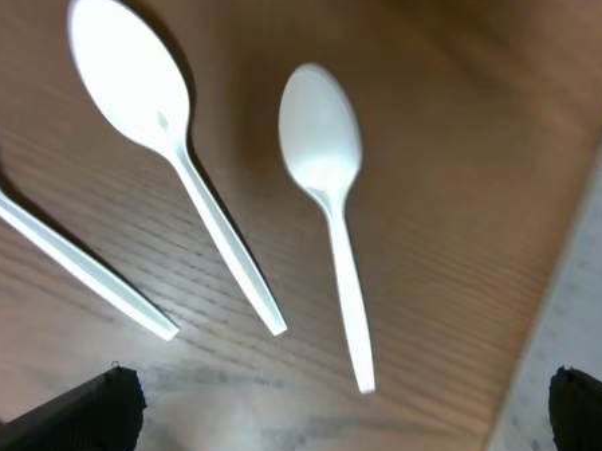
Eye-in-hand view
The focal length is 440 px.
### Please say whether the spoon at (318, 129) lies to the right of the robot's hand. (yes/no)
no

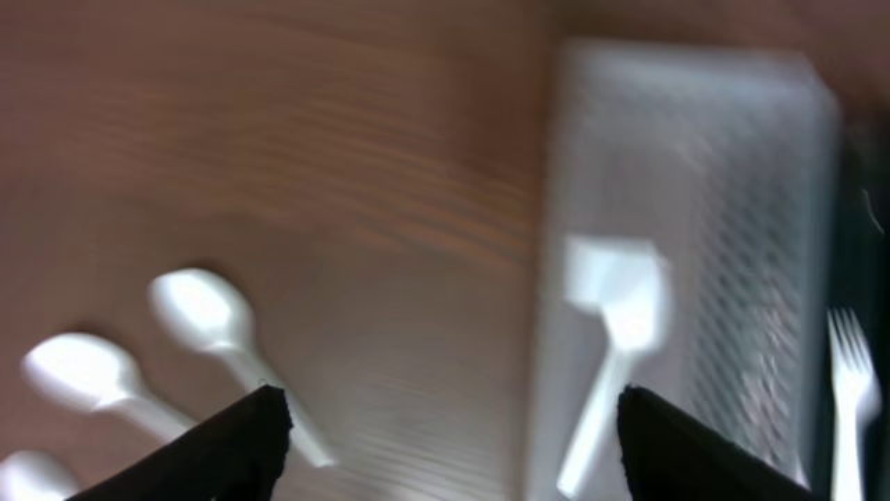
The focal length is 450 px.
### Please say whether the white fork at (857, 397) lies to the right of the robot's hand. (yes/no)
yes

